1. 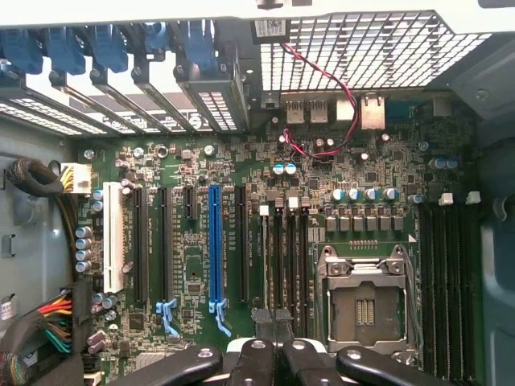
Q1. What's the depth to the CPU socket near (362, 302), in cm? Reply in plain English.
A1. About 24.7 cm.

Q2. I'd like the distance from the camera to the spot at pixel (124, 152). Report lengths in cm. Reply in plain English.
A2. I'd estimate 26.1 cm.

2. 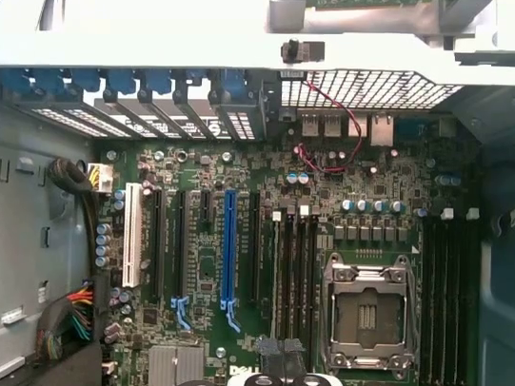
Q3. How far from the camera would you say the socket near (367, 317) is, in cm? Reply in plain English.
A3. 30.5 cm.

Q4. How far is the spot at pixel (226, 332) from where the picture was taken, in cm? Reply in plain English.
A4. It's roughly 31.3 cm from the lens.

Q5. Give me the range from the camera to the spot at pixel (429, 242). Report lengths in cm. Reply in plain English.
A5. Roughly 30.6 cm.

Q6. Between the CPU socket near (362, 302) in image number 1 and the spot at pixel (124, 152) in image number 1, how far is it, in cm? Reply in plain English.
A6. Best guess: 22.7 cm.

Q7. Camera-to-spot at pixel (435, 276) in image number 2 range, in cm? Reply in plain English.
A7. Its depth is about 30.5 cm.

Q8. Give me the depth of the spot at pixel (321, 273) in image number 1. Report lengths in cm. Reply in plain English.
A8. It's roughly 24.9 cm from the lens.

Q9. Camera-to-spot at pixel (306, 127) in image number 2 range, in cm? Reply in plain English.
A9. It's about 30.3 cm away.

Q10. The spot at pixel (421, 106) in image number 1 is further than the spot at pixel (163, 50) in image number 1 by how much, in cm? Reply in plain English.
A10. Estimated 9.9 cm.

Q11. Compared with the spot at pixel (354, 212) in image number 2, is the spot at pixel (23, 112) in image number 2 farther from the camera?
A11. Nope

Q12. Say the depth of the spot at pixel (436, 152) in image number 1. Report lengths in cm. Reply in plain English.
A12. Roughly 25.1 cm.

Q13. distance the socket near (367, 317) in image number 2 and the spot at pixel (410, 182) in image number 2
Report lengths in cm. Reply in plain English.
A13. About 11.7 cm, straight-line.

